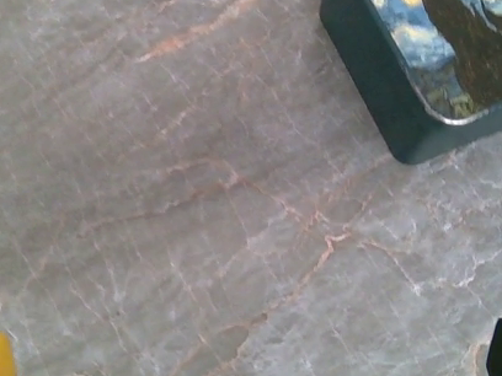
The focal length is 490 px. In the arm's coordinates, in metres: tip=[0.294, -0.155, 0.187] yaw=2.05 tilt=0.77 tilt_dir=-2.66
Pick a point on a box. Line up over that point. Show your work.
Box: at (482, 4)
Where the gripper would land: (256, 330)
Gap right in the picture ≈ 0.111 m
Gap up in the picture ≈ 0.147 m
Picture right, in the arm's axes = (cos(yaw), sin(yaw)) = (cos(2.05), sin(2.05)) = (-0.461, 0.887)
Picture up, in the arm's axes = (-sin(yaw), cos(yaw)) = (-0.887, -0.461)
Move = gap right · picture right + gap up · picture up = 0.111 · (-0.461, 0.887) + 0.147 · (-0.887, -0.461) = (-0.182, 0.031) m
New position = tip + move = (0.294, -0.155) + (-0.182, 0.031) = (0.112, -0.124) m
Length of the move = √((-0.182)² + 0.031²) = 0.185 m
Lined up to begin with (within 0.02 m)? 0.185 ≥ 0.02, so no
